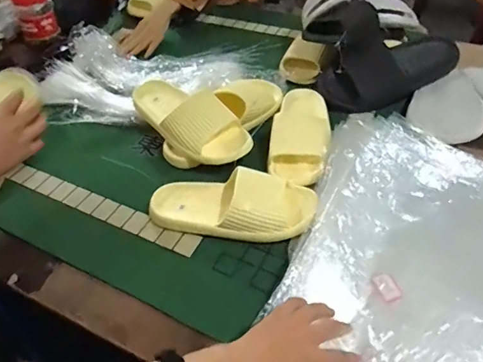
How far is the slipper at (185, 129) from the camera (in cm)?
76.6
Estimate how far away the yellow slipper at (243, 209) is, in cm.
64.3
